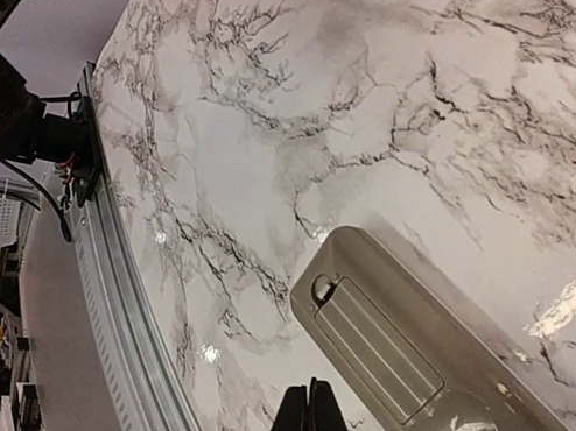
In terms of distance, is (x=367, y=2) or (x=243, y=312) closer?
(x=367, y=2)

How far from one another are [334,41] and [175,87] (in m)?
0.176

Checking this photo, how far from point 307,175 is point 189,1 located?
0.261 m

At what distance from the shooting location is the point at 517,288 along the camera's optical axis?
12.4 cm

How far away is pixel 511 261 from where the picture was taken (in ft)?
0.415

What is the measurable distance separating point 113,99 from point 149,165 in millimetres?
175

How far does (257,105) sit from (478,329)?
17.8cm

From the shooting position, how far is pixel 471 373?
0.113m

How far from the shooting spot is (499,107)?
13.6cm

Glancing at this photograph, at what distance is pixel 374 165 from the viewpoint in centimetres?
17.4

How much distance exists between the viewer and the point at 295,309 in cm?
17.1

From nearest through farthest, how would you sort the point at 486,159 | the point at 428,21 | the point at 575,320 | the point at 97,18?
the point at 575,320, the point at 486,159, the point at 428,21, the point at 97,18

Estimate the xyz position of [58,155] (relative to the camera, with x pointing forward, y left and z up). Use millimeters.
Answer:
(461, 298, 75)

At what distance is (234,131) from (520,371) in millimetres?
208

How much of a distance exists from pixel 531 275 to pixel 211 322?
184mm

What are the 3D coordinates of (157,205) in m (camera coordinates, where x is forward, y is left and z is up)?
(0.313, 0.105, 0.007)

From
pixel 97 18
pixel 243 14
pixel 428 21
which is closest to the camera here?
pixel 428 21

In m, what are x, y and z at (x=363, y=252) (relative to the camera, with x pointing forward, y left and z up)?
(0.151, -0.029, -0.014)

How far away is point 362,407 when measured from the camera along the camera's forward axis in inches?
6.27

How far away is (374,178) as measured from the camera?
0.173m

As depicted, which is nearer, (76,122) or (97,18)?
(76,122)

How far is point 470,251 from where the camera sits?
13.8 centimetres

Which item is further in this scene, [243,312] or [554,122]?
[243,312]
